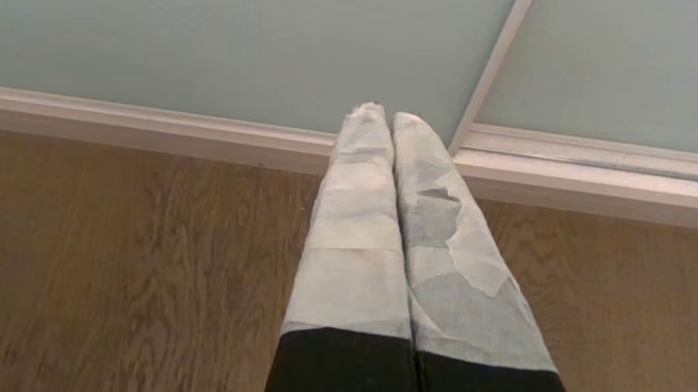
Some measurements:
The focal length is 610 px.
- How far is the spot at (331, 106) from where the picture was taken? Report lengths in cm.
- approx. 63.6 centimeters
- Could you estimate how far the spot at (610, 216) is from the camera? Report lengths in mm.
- approx. 770 millimeters
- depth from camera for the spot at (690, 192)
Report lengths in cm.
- approx. 70.2 centimeters
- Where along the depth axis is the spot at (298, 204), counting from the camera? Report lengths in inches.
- approx. 29.2 inches
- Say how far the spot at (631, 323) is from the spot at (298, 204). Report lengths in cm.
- approx. 41.2 centimeters
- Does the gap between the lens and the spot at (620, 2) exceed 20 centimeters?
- yes
